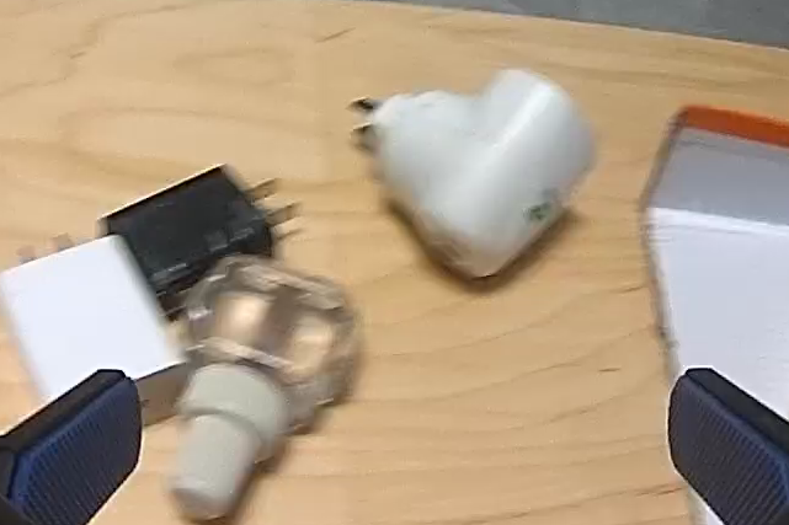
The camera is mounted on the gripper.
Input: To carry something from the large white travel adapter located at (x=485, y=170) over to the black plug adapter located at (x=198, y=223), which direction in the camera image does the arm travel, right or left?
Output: Left.
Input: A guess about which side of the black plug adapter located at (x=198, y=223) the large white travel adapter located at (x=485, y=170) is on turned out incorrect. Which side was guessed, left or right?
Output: Left.
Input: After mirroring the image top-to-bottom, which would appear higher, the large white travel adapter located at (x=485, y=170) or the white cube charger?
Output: The white cube charger.
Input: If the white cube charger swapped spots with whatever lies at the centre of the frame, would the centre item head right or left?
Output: Left.
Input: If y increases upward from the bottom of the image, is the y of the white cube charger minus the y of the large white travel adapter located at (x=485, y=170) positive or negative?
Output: Negative.
